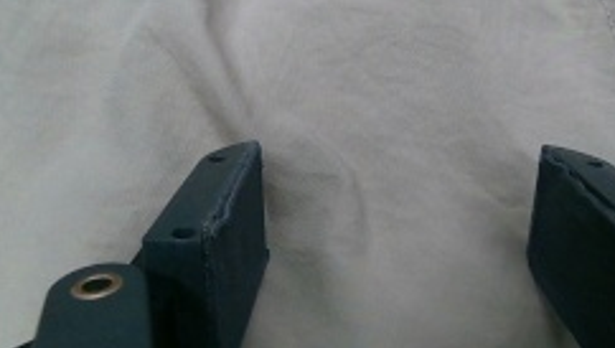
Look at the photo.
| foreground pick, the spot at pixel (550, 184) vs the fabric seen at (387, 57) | The spot at pixel (550, 184). |
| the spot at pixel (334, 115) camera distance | 13.6 centimetres. |
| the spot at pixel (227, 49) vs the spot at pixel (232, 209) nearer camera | The spot at pixel (232, 209). |
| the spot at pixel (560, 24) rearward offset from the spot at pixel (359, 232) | 3.1 centimetres. |
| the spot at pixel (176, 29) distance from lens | 15.2 centimetres. |
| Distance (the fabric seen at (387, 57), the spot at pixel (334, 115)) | 2.4 centimetres. |
